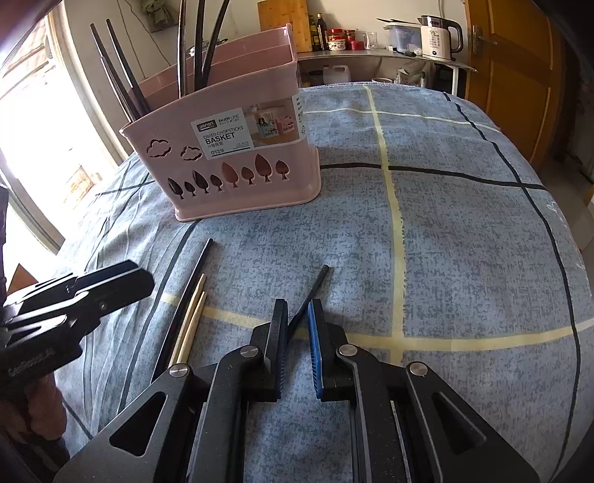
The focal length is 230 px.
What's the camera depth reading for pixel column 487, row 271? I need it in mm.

approximately 109 mm

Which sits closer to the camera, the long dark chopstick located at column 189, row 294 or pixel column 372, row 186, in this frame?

the long dark chopstick located at column 189, row 294

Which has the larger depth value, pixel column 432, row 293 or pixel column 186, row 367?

pixel column 432, row 293

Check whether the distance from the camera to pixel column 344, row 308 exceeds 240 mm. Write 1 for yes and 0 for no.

0

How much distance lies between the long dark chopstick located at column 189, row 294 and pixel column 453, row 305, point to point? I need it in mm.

approximately 171 mm

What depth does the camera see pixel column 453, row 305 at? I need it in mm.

approximately 106 mm

